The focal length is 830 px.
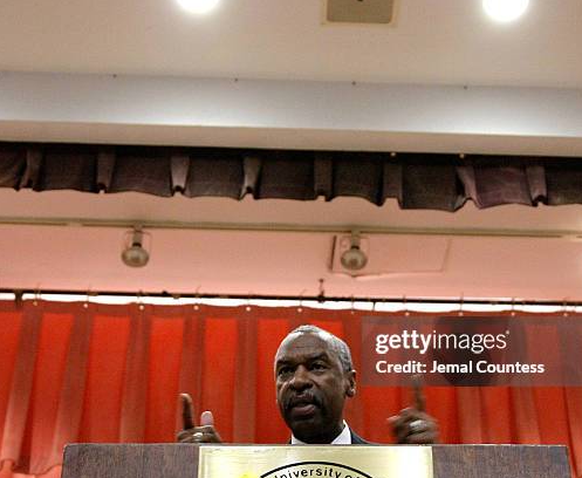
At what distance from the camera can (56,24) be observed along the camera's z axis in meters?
2.69

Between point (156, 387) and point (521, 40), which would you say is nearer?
point (521, 40)

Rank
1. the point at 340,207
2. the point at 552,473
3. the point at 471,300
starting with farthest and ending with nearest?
the point at 471,300 → the point at 340,207 → the point at 552,473

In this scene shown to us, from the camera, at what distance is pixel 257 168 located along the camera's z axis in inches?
117

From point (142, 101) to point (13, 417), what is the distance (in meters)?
1.70

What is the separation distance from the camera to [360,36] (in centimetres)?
272

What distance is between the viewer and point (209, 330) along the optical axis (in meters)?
3.97

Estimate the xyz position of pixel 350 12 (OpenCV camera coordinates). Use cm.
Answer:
(19, -71, 260)

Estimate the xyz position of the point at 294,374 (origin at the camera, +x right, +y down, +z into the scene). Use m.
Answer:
(0.01, 0.27, 1.66)

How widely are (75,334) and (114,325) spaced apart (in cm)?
18

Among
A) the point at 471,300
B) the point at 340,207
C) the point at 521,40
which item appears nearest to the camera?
the point at 521,40

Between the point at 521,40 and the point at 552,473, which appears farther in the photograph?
the point at 521,40

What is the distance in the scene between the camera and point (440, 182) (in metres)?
3.02

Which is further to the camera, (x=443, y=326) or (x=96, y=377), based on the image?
(x=96, y=377)

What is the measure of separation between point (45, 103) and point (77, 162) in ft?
0.79

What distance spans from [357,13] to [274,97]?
460 millimetres

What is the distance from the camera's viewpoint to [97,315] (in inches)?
157

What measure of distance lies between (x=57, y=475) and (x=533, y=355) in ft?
6.94

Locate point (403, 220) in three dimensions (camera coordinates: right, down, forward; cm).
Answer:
(48, -8, 351)

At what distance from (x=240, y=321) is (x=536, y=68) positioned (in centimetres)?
185

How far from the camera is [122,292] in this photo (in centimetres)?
418

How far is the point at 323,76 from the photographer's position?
291 cm

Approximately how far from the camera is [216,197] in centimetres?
311
